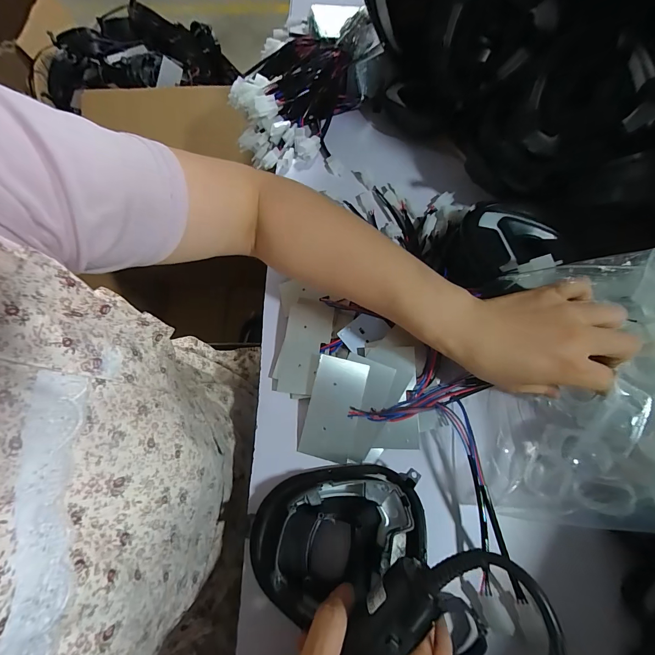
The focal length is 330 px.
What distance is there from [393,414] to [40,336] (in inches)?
10.61

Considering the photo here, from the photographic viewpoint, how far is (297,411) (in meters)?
0.35

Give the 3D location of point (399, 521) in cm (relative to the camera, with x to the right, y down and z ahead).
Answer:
(6.3, 17.1, 29.5)

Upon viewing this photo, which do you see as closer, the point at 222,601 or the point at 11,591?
the point at 11,591

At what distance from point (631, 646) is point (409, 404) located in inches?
9.67

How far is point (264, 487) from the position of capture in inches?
12.44

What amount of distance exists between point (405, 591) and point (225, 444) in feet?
0.70

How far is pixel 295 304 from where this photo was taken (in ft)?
1.27

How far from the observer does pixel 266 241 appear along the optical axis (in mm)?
305

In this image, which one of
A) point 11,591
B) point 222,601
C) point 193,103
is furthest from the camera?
point 193,103

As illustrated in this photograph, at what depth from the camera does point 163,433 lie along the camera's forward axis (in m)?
0.23

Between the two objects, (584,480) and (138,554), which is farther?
(584,480)

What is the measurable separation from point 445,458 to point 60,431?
30.6 cm

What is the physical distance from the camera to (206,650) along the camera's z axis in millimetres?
383

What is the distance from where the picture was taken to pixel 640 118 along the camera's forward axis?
31.9 cm

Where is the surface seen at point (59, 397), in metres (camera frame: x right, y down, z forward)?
(-0.141, 0.037, 0.175)

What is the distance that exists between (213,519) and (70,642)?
0.474 ft

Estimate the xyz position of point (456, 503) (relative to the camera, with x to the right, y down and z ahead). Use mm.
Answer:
(120, 164, 313)

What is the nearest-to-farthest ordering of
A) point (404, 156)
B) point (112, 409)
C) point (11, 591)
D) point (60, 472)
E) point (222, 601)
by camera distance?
1. point (11, 591)
2. point (60, 472)
3. point (112, 409)
4. point (222, 601)
5. point (404, 156)

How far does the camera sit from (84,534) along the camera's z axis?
0.583 ft

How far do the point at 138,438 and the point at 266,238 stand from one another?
187 mm

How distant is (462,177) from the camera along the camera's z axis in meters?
0.50
